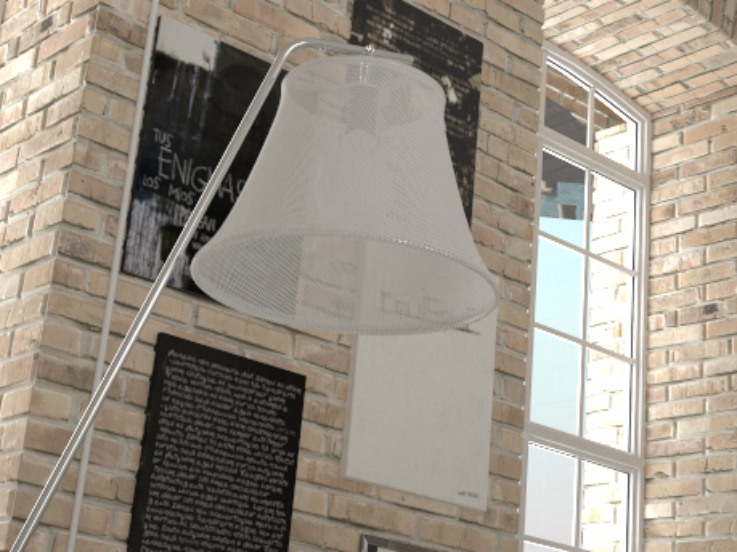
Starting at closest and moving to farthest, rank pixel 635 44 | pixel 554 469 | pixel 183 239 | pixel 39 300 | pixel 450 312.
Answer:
pixel 183 239 → pixel 450 312 → pixel 39 300 → pixel 554 469 → pixel 635 44

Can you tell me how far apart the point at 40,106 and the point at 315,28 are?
0.93m

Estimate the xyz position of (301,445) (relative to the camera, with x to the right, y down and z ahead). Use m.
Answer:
(-0.20, 0.49, 4.14)

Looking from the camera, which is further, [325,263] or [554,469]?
[554,469]

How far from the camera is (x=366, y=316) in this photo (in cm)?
228

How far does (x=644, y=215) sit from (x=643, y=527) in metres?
1.41

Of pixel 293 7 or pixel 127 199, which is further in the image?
pixel 293 7

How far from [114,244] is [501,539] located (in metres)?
1.63

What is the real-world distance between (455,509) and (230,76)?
1.51m

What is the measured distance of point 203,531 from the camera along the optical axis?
12.6 feet

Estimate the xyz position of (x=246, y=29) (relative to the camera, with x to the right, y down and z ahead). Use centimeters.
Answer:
(-37, -75, 431)

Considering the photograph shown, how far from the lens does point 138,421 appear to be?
3.79m

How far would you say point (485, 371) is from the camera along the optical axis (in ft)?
15.3

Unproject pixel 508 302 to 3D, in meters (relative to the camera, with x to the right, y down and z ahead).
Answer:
(0.47, 0.09, 4.85)

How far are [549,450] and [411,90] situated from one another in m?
3.98

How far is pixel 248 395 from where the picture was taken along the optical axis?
402 centimetres

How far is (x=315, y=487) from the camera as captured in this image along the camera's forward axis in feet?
13.6

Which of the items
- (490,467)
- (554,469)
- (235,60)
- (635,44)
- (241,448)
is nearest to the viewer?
(241,448)

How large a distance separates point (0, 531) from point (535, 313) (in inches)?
117

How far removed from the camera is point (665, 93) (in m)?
6.54

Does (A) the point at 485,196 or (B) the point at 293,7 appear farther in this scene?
(A) the point at 485,196

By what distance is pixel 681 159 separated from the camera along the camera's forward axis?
6.50 m

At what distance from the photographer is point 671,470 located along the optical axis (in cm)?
606
